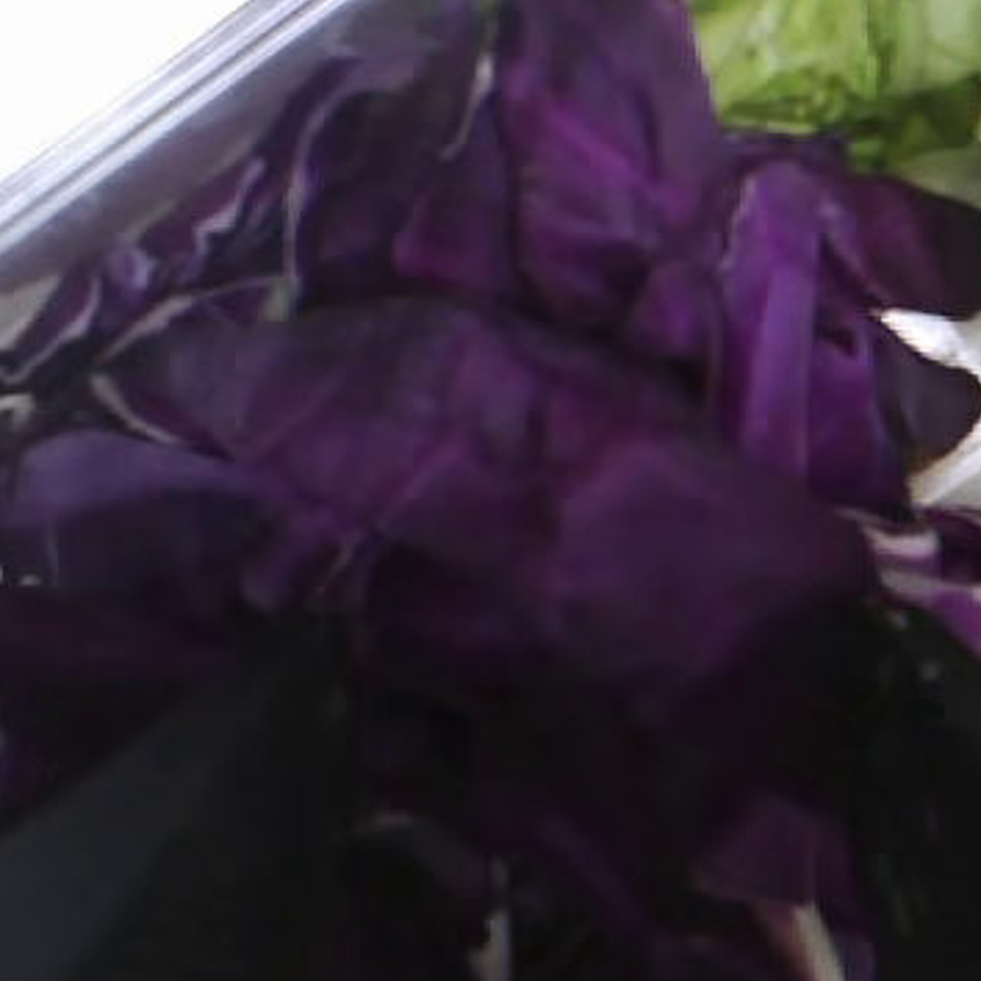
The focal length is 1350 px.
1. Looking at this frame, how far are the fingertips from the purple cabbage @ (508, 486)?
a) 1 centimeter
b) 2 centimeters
b
